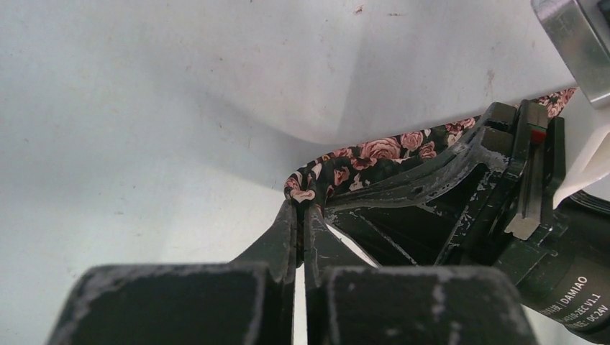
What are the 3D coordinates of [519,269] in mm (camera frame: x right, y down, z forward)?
(78, 35, 112)

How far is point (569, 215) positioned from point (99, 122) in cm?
20.8

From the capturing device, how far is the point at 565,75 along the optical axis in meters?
0.335

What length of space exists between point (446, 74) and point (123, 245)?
259 millimetres

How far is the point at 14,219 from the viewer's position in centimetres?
14.0

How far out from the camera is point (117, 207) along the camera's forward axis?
6.26 inches

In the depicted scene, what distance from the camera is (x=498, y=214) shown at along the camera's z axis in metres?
0.116

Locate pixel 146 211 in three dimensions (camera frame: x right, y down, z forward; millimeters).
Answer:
(-87, 21, 166)

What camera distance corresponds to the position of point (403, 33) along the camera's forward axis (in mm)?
225

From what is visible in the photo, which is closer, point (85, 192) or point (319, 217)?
point (319, 217)

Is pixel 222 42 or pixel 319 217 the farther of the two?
pixel 222 42

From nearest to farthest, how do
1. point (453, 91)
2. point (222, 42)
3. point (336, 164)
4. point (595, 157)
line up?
point (595, 157), point (222, 42), point (336, 164), point (453, 91)

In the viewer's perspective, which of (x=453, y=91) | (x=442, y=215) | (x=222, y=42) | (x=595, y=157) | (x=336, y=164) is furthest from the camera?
(x=453, y=91)

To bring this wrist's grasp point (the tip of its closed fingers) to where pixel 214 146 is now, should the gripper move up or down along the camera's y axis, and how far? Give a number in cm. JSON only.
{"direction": "up", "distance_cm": 3.3}

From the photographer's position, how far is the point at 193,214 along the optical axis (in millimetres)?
177

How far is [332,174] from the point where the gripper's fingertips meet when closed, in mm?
58

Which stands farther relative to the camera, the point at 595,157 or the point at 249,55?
the point at 249,55

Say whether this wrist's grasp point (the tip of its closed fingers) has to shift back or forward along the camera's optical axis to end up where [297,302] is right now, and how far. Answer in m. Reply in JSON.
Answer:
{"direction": "back", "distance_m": 0.066}

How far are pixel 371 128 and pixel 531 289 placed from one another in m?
0.138

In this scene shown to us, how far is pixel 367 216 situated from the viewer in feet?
0.576

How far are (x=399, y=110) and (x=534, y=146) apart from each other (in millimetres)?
121

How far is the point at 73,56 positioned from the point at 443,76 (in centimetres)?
24.6

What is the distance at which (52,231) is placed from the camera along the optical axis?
148 millimetres

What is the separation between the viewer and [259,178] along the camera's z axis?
0.192m

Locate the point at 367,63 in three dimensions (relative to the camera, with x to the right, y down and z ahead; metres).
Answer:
(0.042, -0.077, 0.215)

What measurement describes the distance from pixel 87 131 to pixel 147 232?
5.9cm

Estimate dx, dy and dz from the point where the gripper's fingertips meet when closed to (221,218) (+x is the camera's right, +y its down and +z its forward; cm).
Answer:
(-4.9, 0.9, 3.6)
